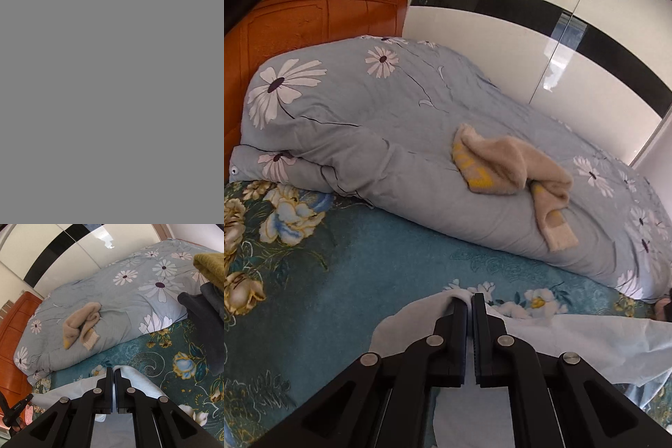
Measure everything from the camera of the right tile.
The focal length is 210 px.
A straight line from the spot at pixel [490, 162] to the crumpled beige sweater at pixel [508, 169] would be 1.7in long.
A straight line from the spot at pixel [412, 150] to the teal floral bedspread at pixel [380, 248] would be 10.4in long.
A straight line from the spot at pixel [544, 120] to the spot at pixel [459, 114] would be 20.1in long.
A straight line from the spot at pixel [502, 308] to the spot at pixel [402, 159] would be 12.6in long.
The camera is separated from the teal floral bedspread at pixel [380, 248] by 13.6in.
